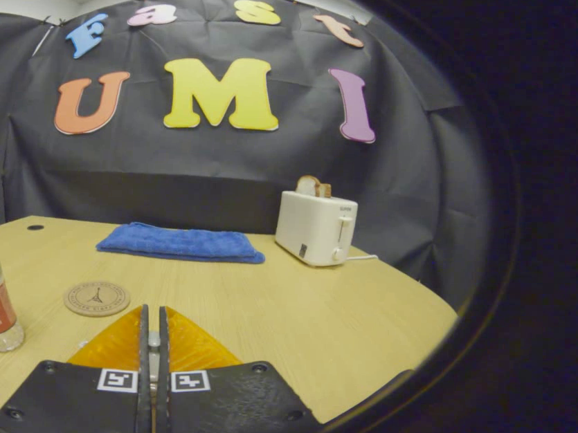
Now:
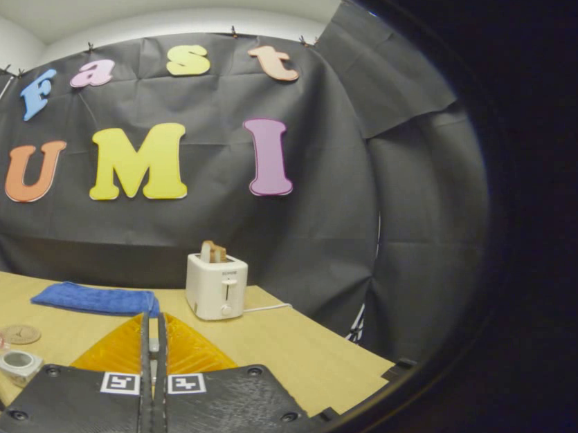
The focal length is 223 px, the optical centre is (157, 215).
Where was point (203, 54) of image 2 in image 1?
[271, 10]
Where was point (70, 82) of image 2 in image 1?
[127, 22]
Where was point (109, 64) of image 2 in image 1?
[170, 8]
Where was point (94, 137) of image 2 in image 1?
[166, 66]
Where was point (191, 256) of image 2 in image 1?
[288, 193]
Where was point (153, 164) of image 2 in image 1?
[239, 94]
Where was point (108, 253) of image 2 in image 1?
[187, 189]
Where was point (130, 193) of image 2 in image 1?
[214, 121]
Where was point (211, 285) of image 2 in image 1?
[327, 221]
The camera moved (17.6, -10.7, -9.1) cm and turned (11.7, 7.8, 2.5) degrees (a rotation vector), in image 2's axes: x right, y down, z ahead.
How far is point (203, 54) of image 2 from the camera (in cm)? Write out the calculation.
In image 1: (271, 10)
Lens distortion: too large to triangulate
Depth by eye ≈ 79.5 cm
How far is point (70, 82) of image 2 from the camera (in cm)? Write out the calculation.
In image 1: (127, 22)
Lens distortion: too large to triangulate
Depth by eye ≈ 94.8 cm
